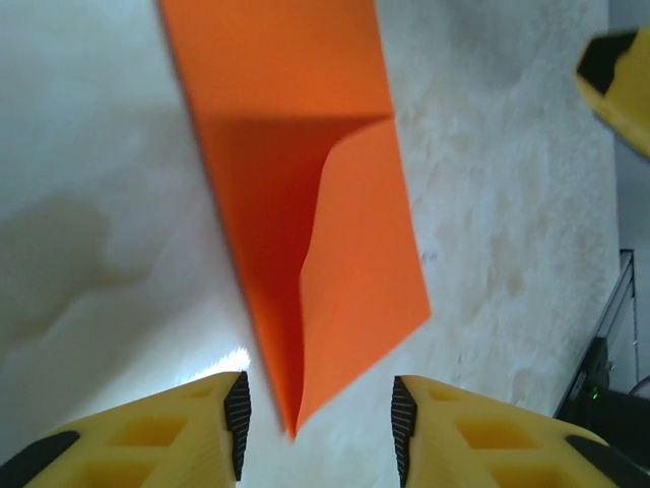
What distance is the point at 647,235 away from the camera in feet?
1.837

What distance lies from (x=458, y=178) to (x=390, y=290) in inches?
3.27

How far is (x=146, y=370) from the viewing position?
10.7 cm

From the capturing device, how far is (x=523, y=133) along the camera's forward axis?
283mm

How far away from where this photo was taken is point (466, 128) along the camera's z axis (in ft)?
0.737

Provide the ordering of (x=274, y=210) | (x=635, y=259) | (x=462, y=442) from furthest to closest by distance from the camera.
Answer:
(x=635, y=259)
(x=274, y=210)
(x=462, y=442)

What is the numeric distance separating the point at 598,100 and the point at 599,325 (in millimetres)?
401

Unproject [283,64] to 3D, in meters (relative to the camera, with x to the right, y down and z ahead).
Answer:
(-0.012, -0.062, 0.135)

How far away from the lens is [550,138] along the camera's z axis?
1.065 feet

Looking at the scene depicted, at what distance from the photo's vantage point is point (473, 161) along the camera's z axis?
23.2cm

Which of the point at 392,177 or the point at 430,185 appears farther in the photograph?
the point at 430,185

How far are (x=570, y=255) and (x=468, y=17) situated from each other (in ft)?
0.826

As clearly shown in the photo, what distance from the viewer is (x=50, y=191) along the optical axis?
9.1cm

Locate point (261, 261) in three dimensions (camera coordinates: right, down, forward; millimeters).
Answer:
(-19, 5, 131)

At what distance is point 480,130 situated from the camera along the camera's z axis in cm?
23.7

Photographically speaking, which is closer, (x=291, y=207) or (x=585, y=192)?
(x=291, y=207)

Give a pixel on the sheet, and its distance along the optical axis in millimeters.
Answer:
[305, 203], 143 millimeters

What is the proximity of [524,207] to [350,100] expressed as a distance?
191 millimetres
